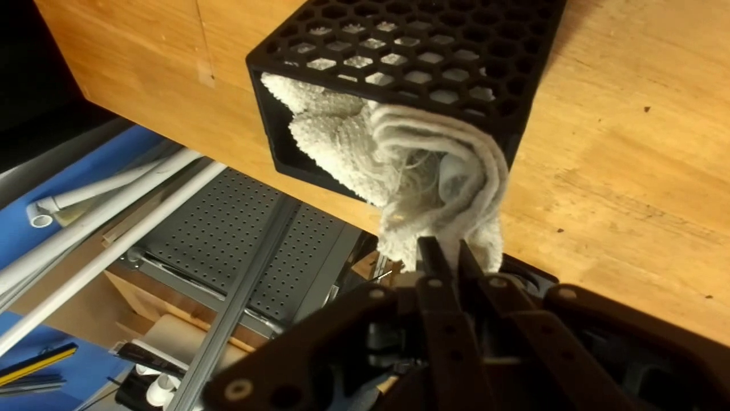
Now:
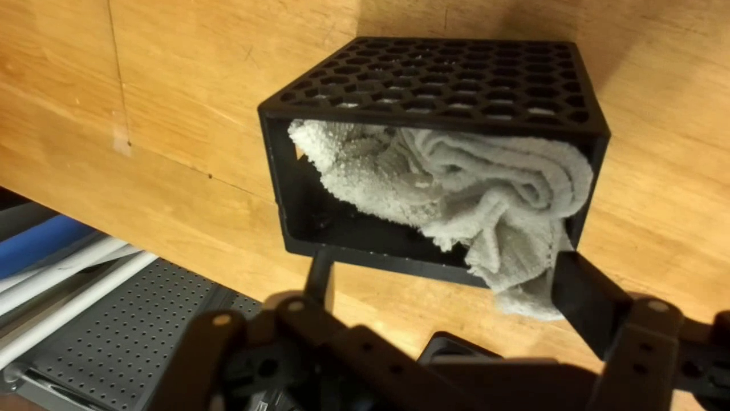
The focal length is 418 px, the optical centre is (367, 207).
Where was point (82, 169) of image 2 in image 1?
[172, 97]
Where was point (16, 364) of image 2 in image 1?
[135, 248]
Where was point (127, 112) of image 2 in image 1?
[208, 49]
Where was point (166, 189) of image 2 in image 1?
[247, 118]
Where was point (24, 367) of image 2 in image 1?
[141, 250]
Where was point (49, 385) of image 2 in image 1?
[160, 264]
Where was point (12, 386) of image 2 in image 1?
[135, 264]
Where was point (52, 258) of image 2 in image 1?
[146, 156]
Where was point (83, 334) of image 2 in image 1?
[182, 224]
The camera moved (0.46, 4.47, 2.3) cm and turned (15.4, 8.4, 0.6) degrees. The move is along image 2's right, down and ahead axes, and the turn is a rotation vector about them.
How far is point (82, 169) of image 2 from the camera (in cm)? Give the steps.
Same point in image 1: (172, 97)
Lens distortion: small
With the camera's turn undone = (172, 97) rotated by (-15.4, -8.4, -0.6) degrees = (99, 210)
Disparity in y = 210 − 169 = 41 px
Pixels from centre = 210 − 207 = 3 px
Depth = (focal length × move down − pixels from centre × move ahead) / disparity = (418 × 4.47 − 3 × 2.3) / 41 = (1868.46 − 6.9) / 41 = 1861.56 / 41 = 45.4 cm
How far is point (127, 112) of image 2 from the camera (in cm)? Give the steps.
Same point in image 1: (208, 49)
Lens distortion: small
With the camera's turn undone = (208, 49) rotated by (-15.4, -8.4, -0.6) degrees = (145, 164)
Disparity in y = 164 − 112 = 52 px
Pixels from centre = 164 − 207 = -43 px
Depth = (focal length × move down − pixels from centre × move ahead) / disparity = (418 × 4.47 − (-43) × 2.3) / 52 = (1868.46 − (-98.9)) / 52 = 1967.36 / 52 = 37.8 cm
